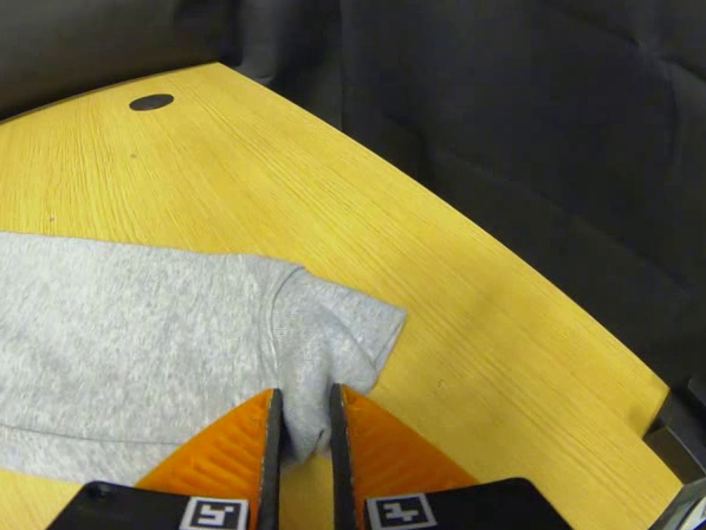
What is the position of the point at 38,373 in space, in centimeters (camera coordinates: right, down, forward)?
(-13.8, 6.0, 12.1)

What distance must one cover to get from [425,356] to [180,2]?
0.562 metres

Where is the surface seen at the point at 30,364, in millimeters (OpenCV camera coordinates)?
(-146, 57, 122)

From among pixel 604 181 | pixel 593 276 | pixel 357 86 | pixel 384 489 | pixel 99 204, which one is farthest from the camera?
pixel 357 86

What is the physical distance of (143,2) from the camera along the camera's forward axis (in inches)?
12.91

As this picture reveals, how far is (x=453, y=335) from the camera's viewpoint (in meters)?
0.179

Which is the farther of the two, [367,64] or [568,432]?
[367,64]

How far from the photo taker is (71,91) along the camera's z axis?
0.351m

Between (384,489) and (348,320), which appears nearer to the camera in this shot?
(384,489)

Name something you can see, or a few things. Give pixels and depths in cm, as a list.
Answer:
- table (280,169): 26.5 cm

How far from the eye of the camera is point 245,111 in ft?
1.095

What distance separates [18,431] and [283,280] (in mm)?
153

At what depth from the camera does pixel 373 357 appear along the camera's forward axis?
0.161 meters

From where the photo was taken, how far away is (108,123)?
0.990ft

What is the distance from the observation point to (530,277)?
21.2cm

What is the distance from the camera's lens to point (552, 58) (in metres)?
0.387

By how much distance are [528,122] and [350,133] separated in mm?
359

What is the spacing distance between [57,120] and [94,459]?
16.33 inches
